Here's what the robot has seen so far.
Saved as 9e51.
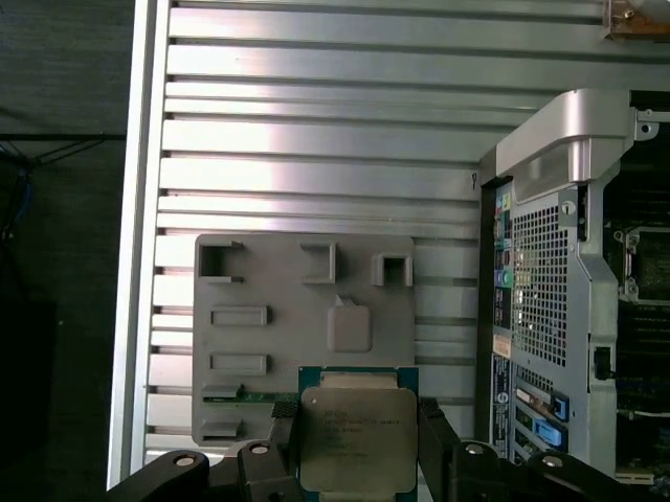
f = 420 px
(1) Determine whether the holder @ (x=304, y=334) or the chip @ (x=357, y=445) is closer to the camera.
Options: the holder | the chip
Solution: the chip
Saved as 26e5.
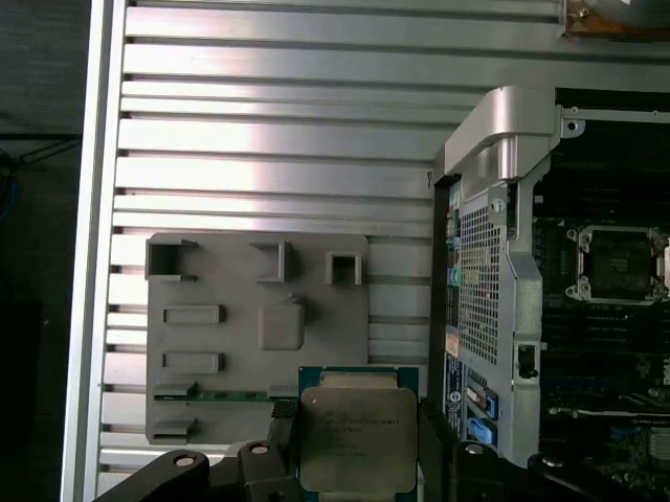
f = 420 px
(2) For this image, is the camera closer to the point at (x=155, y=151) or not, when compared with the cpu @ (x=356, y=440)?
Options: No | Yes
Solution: No
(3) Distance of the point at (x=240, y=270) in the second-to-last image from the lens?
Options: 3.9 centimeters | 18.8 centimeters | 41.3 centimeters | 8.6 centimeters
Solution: 41.3 centimeters
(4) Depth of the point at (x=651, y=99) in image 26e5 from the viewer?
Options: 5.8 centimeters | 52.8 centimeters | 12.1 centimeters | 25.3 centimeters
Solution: 25.3 centimeters
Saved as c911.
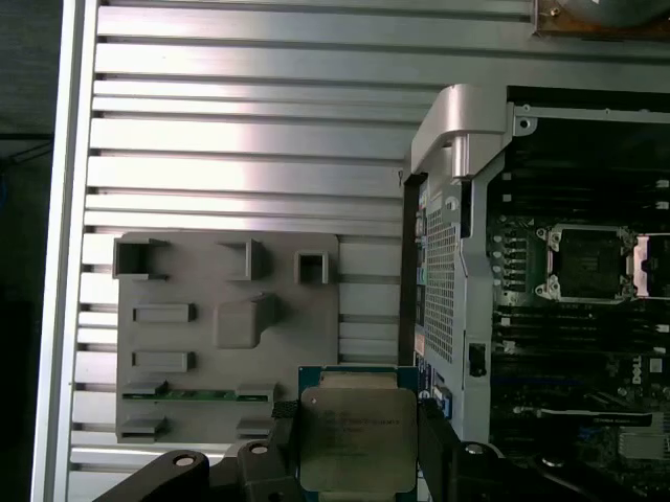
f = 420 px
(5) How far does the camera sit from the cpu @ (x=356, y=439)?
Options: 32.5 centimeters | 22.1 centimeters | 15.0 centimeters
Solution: 15.0 centimeters
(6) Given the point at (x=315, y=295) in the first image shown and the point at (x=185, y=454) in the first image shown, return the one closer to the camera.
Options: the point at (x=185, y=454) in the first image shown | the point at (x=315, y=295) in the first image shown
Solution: the point at (x=185, y=454) in the first image shown
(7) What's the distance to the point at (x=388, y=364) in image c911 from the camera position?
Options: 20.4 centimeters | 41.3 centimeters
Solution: 41.3 centimeters
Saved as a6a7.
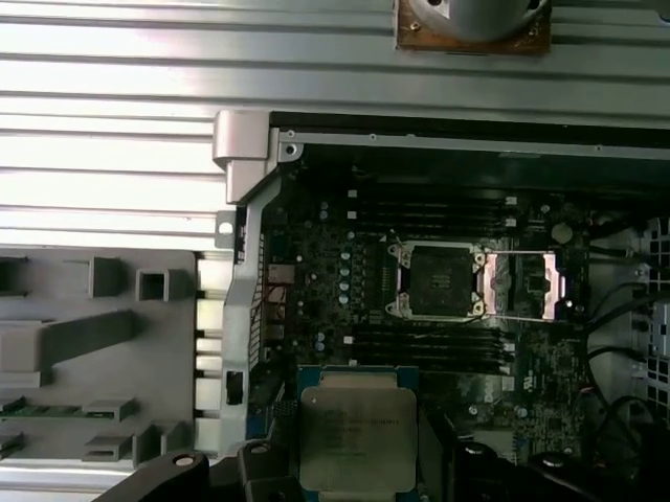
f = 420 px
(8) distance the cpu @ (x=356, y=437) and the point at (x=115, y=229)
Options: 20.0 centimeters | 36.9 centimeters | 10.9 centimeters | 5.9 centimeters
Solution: 36.9 centimeters
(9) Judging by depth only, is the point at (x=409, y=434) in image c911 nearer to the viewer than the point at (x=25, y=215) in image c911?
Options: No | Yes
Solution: Yes
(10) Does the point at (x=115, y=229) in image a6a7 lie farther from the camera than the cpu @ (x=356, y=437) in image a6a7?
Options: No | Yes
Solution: Yes
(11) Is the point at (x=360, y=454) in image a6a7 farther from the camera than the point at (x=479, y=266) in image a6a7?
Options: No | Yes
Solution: No
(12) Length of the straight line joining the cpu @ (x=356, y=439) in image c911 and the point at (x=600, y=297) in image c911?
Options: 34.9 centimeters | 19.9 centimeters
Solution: 34.9 centimeters
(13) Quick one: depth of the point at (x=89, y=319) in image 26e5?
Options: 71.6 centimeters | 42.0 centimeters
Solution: 42.0 centimeters
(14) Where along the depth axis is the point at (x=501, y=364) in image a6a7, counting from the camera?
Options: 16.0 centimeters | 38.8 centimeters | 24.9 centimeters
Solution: 38.8 centimeters
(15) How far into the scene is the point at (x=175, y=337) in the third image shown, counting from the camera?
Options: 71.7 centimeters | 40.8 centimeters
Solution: 40.8 centimeters
